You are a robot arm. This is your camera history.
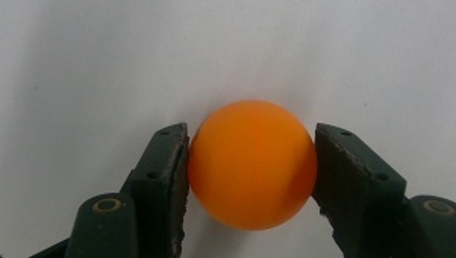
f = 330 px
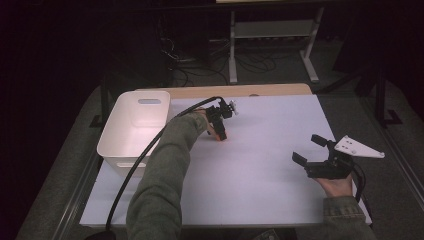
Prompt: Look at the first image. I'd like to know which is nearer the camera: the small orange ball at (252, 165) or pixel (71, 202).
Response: The small orange ball at (252, 165)

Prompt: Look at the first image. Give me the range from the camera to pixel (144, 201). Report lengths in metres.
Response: ~0.069 m

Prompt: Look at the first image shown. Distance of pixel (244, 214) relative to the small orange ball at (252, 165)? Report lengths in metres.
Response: ~0.014 m

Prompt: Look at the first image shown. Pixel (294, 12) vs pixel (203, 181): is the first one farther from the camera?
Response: Yes

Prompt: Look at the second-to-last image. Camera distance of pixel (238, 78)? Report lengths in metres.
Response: ~0.131 m

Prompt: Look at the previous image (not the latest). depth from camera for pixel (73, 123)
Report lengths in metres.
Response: ~0.135 m

